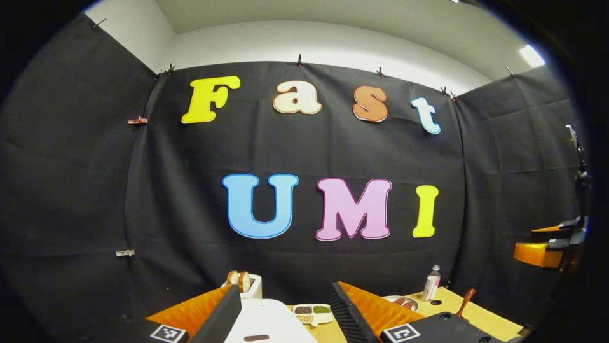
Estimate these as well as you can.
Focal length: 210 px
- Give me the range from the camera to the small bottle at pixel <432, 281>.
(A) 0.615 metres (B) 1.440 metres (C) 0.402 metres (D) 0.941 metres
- (A) 0.615 metres
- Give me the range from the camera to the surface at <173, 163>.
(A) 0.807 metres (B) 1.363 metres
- (A) 0.807 metres
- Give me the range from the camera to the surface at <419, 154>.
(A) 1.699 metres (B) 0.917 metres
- (B) 0.917 metres
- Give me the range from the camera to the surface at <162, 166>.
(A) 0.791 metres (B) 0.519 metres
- (A) 0.791 metres
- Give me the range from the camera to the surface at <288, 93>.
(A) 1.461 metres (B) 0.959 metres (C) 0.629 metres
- (B) 0.959 metres
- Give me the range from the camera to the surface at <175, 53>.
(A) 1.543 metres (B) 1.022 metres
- (B) 1.022 metres
